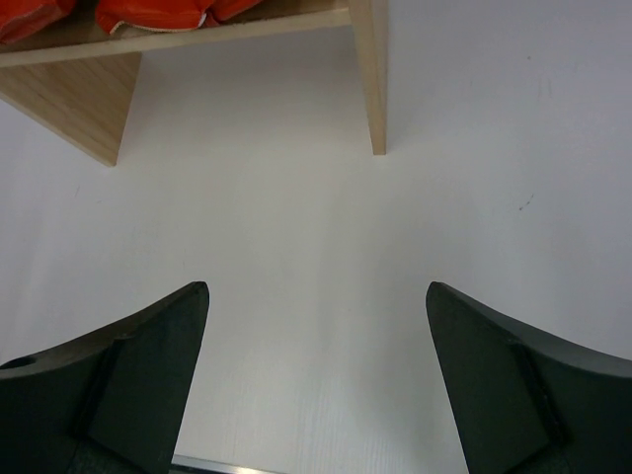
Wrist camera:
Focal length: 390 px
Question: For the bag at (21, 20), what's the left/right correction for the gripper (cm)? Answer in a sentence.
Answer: The side-to-side move that centers the gripper on the bag at (21, 20) is 20.9 centimeters left.

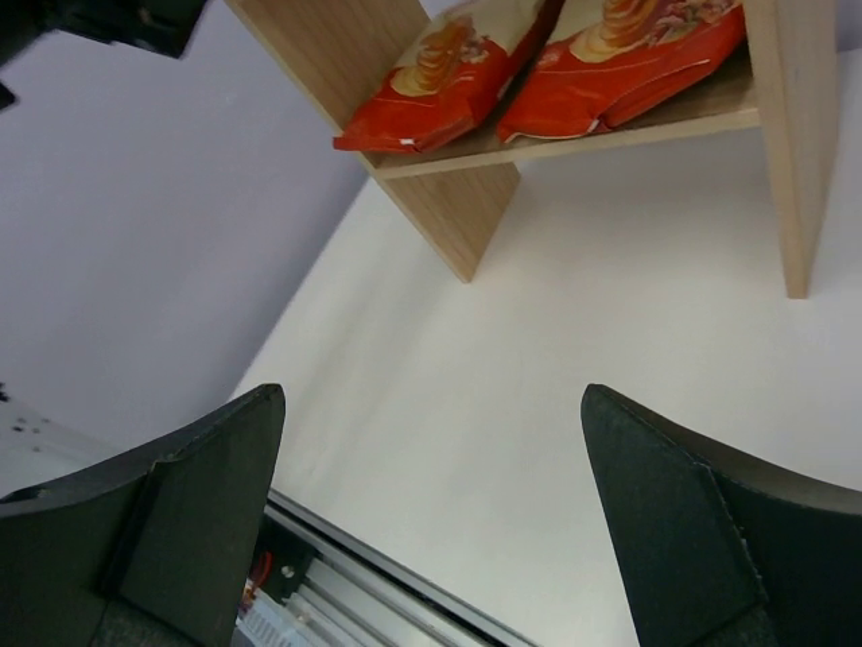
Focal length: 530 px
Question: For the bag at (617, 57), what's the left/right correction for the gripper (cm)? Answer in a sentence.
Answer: The side-to-side move that centers the gripper on the bag at (617, 57) is 14.2 centimeters right.

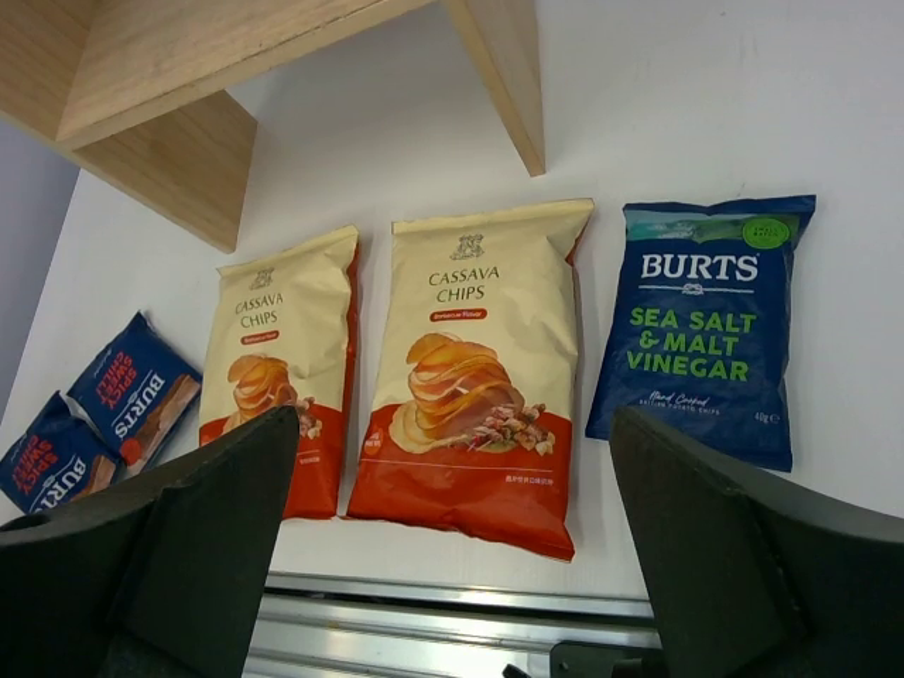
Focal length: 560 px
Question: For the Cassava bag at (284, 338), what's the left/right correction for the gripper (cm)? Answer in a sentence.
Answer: The side-to-side move that centers the gripper on the Cassava bag at (284, 338) is 16.3 centimeters left.

